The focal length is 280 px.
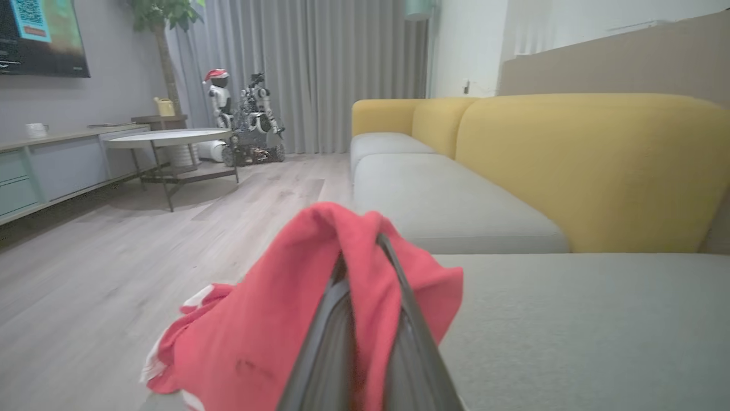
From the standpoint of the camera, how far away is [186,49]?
331.9 centimetres

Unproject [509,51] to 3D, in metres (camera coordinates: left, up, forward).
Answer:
(-0.895, 1.039, 1.695)

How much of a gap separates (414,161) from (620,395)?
1.22 metres

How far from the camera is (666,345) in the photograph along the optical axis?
0.31m

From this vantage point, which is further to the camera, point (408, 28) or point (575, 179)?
point (408, 28)

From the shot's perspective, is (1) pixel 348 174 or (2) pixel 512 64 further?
(1) pixel 348 174

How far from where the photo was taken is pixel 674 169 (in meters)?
0.59

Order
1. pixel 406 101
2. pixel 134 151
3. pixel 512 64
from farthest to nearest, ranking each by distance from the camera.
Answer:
pixel 406 101, pixel 134 151, pixel 512 64

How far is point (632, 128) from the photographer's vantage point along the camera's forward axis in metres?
0.61

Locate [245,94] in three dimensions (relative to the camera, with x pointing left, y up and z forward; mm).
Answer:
(1384, 1430, 3190)

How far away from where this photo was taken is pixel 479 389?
279 mm

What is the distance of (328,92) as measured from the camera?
3595 mm

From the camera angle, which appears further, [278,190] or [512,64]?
[278,190]

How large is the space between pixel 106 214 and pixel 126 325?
4.448 ft

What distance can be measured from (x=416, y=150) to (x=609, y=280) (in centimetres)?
150.1

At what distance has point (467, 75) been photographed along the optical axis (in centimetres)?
223.8

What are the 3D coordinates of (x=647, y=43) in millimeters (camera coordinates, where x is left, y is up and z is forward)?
(-909, 565, 835)

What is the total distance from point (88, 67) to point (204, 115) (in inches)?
60.36

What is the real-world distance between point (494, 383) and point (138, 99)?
360.1 centimetres

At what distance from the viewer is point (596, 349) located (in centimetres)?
31.3

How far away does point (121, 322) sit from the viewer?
2.938 ft

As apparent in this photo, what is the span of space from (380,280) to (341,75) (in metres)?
3.93

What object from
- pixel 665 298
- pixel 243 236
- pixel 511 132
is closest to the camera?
pixel 665 298
